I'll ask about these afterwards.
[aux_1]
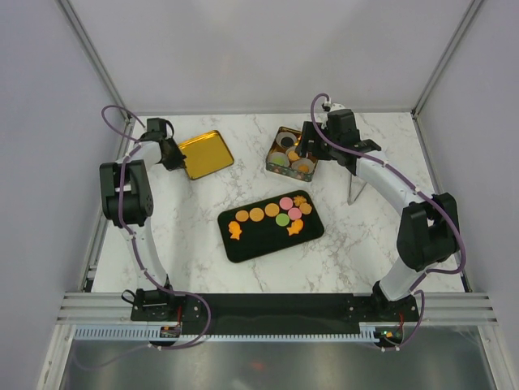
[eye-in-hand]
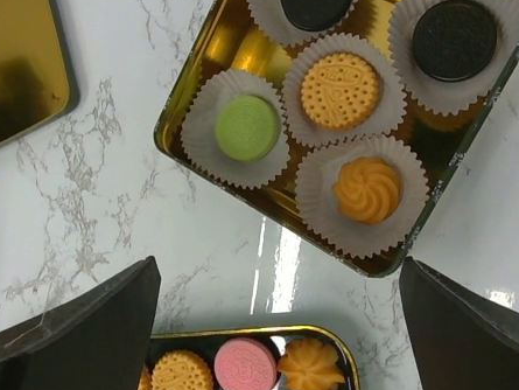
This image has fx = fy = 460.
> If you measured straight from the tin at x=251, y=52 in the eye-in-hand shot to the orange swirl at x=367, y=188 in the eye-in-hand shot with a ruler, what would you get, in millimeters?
Approx. 124 millimeters
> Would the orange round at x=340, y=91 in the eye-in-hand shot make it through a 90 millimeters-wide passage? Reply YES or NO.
YES
